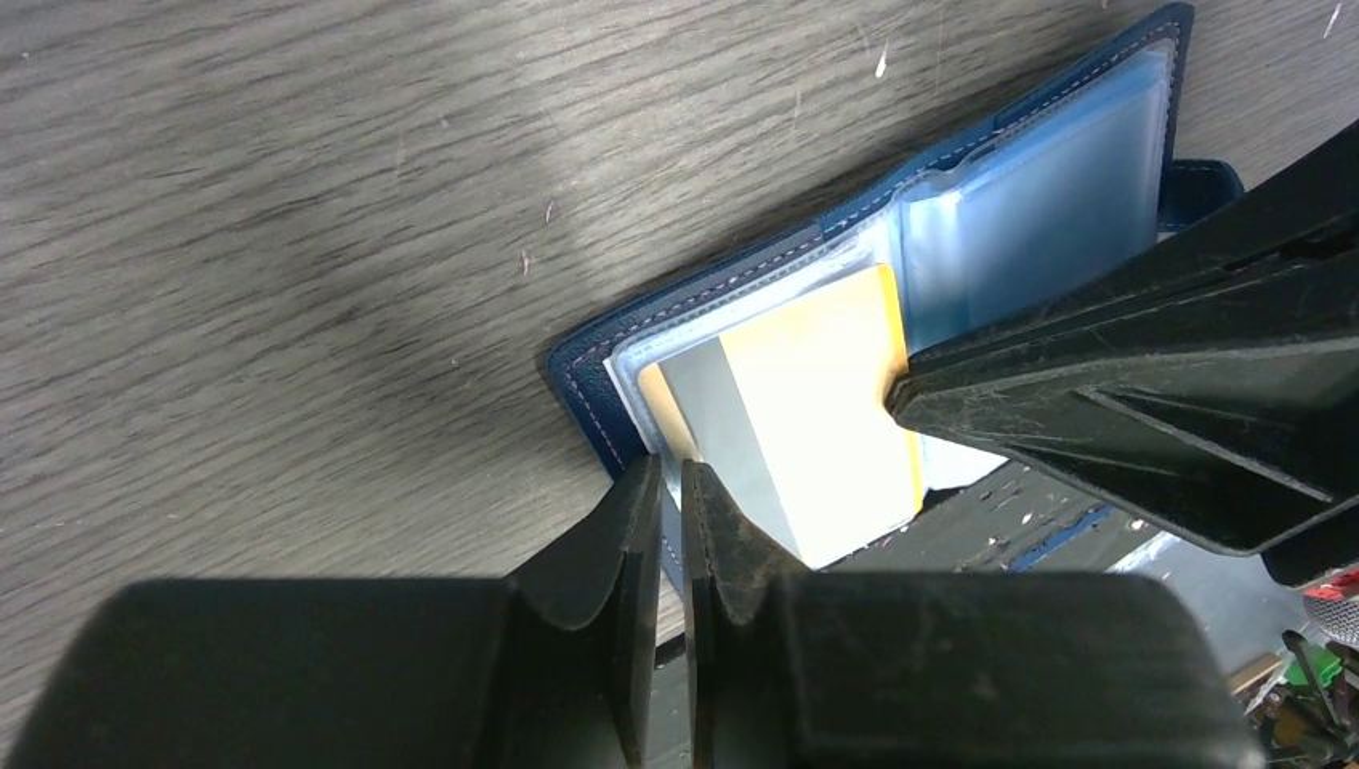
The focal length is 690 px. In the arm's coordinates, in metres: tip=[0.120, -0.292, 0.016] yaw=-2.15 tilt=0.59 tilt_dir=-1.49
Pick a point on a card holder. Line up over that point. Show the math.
Card holder: pixel (1021, 209)
Spot straight below the gripper: (653, 458)
Error right in the picture ≈ 0.078 m
Error up in the picture ≈ 0.051 m
Picture right, in the arm's axes = (cos(yaw), sin(yaw)) = (cos(-2.15), sin(-2.15)) = (-0.547, -0.837)
Picture up, in the arm's axes = (-sin(yaw), cos(yaw)) = (0.837, -0.547)
Move = error right * picture right + error up * picture up = 0.078 * (-0.547, -0.837) + 0.051 * (0.837, -0.547) = (0.000, -0.093) m
Goal = tip + move = (0.120, -0.292) + (0.000, -0.093) = (0.120, -0.385) m
Length of the move = sqrt(0.000^2 + (-0.093)^2) = 0.093 m
Lined up before moving (within 0.02 m)? 0.093 >= 0.02, so no
